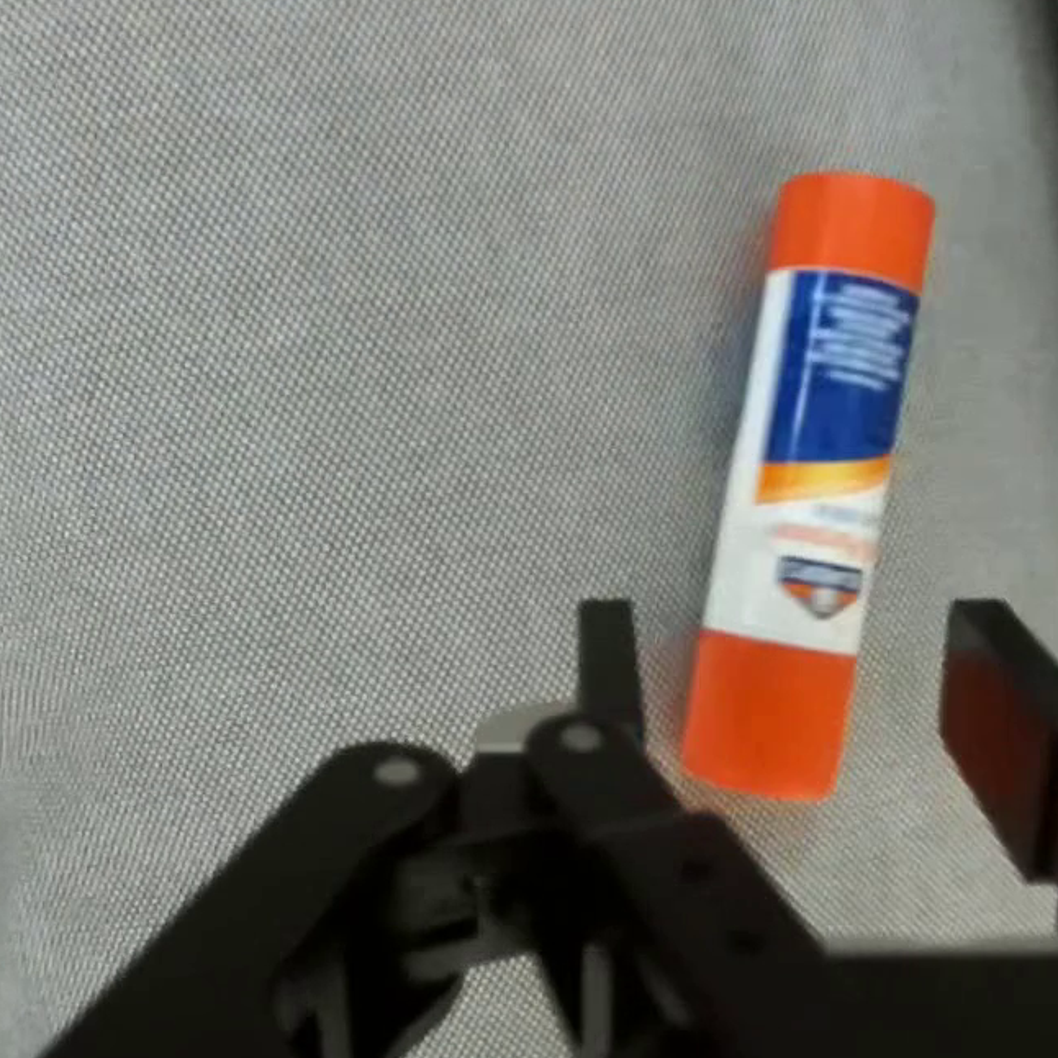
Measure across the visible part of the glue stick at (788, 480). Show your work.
Physical span ≈ 2.6 cm
Edges: (730, 470), (883, 497)
Span in the image = sqrt((883 - 730)^2 + (497 - 470)^2) = 155 px
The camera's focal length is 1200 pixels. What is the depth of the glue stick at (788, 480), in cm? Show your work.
Depth = focal length * physical span / span in the image = 1200 * 2.6 / 155 = 20.1 cm
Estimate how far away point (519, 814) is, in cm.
12.0
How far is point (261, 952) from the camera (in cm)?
9.3
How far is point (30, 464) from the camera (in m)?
0.200
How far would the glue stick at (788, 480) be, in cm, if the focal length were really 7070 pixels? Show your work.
Depth = focal length * physical span / span in the image = 7070 * 2.6 / 155 = 118.6 cm
